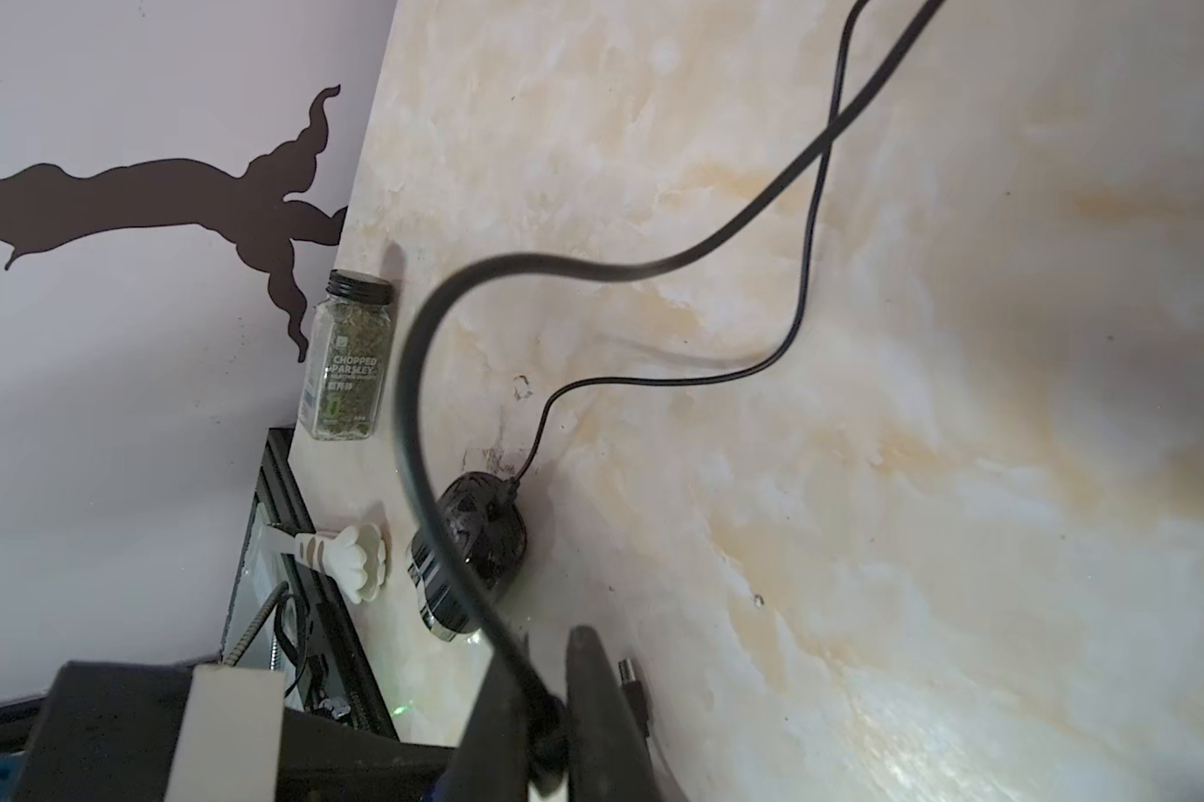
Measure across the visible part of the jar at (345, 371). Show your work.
Real size ≈ 10.8 cm
Opposite edges: (336, 439), (360, 274)
Apparent size = √((360 − 336)² + (439 − 274)²) = 167 px
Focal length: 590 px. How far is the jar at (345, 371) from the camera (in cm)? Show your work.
Distance = focal length × real size / apparent size = 590 × 10.8 / 167 = 38.2 cm
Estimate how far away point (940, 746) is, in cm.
15.2
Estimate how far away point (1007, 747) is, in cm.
14.2
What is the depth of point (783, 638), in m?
0.185
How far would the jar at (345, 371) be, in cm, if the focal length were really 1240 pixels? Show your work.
Distance = focal length × real size / apparent size = 1240 × 10.8 / 167 = 80.2 cm
